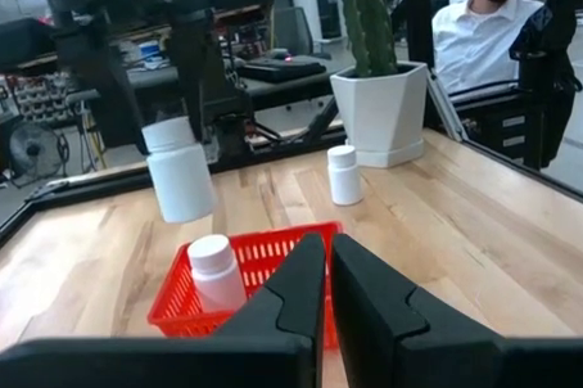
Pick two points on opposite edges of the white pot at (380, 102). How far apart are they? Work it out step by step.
Physical size ≈ 13.1 cm
Edges: (379, 77), (388, 166)
Size in the image = √((388 - 379)² + (166 - 77)²) = 89 px
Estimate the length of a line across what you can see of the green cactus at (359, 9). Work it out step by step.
Physical size ≈ 6.0 cm
Edges: (344, 13), (385, 3)
Size in the image = √((385 - 344)² + (13 - 3)²) = 42 px
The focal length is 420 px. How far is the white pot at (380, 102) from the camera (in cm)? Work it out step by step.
Distance from the camera = focal length × physical size / size in the image = 420 × 13.1 / 89 = 61.8 cm
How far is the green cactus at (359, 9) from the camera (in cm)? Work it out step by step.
Distance from the camera = focal length × physical size / size in the image = 420 × 6.0 / 42 = 60.0 cm
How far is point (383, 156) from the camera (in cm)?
61.7
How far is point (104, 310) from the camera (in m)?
0.418
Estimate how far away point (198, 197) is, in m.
0.298
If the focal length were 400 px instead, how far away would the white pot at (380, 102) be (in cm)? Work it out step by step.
Distance from the camera = focal length × physical size / size in the image = 400 × 13.1 / 89 = 58.9 cm
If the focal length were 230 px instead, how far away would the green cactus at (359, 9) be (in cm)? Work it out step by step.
Distance from the camera = focal length × physical size / size in the image = 230 × 6.0 / 42 = 32.9 cm
